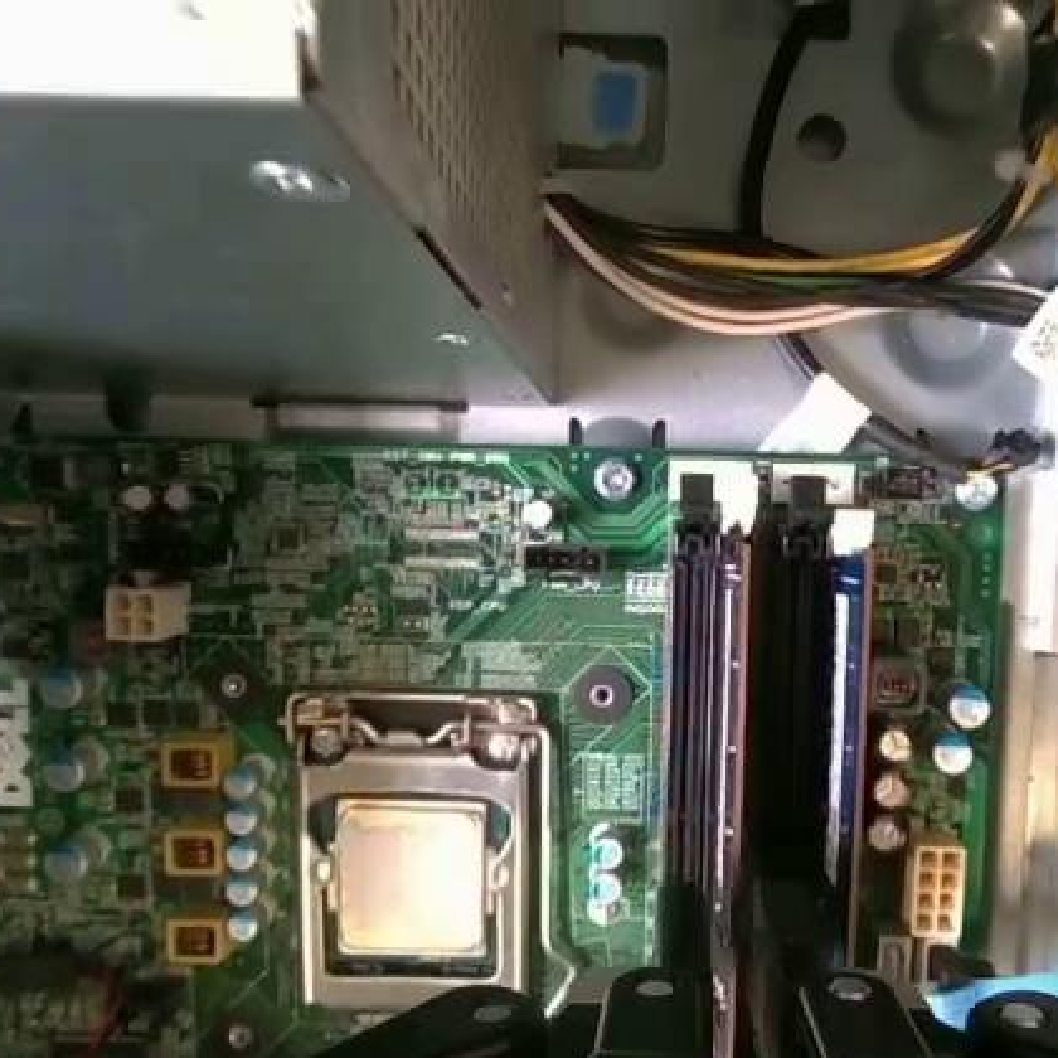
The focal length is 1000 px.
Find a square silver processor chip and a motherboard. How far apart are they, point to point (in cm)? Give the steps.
Square silver processor chip: at (409, 857), depth ~ 20.1 cm
Motherboard: at (263, 744), depth ~ 20.2 cm
Difference in the image plane ~ 3.8 cm
Depth difference = 20.2 - 20.1 = 0.1 cm
Total distance = sqrt(difference in the image plane**2 + depth difference**2) = sqrt(3.8**2 + 0.1**2) = 3.8 cm
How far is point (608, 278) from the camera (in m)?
0.184
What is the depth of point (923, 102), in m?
0.203
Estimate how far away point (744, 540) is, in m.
0.176
